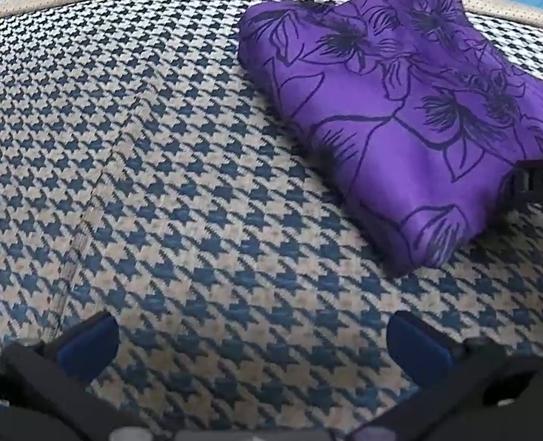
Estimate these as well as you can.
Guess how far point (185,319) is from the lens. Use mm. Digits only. 226
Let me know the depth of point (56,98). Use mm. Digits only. 358
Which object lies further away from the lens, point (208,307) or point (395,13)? point (395,13)
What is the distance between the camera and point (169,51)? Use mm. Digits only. 387
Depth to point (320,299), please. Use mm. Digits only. 231
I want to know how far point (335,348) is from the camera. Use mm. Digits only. 214
